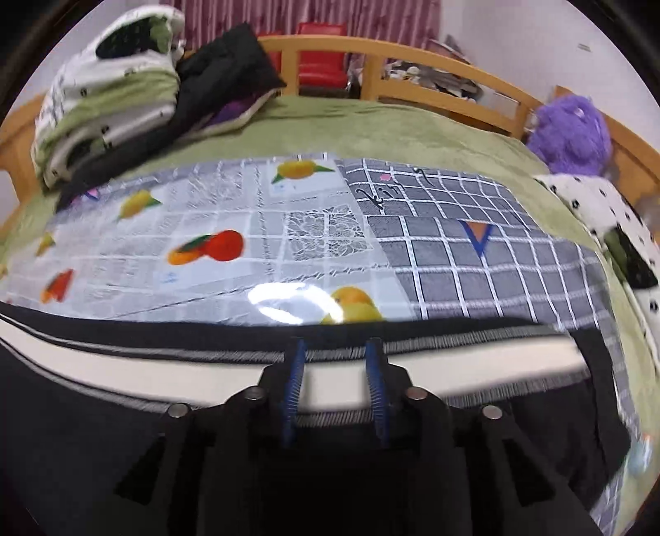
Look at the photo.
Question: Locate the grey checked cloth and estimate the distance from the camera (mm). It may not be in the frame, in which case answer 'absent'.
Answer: <487, 256>, 245 mm

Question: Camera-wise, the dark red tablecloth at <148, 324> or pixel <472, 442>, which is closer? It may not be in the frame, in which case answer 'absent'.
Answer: absent

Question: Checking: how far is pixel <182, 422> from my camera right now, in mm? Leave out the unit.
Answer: 63

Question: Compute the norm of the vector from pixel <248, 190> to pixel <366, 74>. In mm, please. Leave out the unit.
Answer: 705

